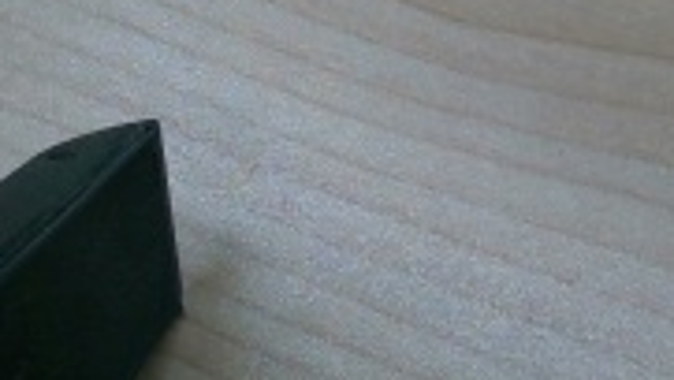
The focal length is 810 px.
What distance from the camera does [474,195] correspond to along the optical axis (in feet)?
0.338

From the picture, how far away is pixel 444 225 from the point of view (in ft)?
0.337

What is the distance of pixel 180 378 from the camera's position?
4.06 inches

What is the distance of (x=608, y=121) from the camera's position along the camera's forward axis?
0.337ft

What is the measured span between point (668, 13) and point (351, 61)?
0.147 feet

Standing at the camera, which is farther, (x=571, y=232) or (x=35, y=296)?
(x=571, y=232)

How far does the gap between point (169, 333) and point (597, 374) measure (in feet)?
0.168

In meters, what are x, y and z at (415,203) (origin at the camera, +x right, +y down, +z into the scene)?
(0.010, 0.002, 0.104)

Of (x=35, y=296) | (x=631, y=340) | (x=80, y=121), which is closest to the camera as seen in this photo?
(x=35, y=296)

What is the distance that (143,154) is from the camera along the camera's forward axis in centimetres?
8.1

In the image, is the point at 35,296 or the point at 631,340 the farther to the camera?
the point at 631,340

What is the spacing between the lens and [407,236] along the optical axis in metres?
0.103

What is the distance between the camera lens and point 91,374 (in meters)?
0.077

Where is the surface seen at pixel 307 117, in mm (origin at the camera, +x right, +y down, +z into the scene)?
(-4, -10, 111)

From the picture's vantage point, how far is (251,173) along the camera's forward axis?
11.0cm

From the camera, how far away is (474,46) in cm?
10.9

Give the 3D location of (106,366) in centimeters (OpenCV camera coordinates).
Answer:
(-2.0, 1.5, 7.9)

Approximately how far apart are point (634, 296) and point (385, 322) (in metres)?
0.030

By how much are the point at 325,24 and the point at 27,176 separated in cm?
5.0

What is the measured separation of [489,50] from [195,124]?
0.134 feet

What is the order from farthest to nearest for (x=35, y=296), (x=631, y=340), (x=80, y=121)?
1. (x=80, y=121)
2. (x=631, y=340)
3. (x=35, y=296)

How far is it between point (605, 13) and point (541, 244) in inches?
1.36
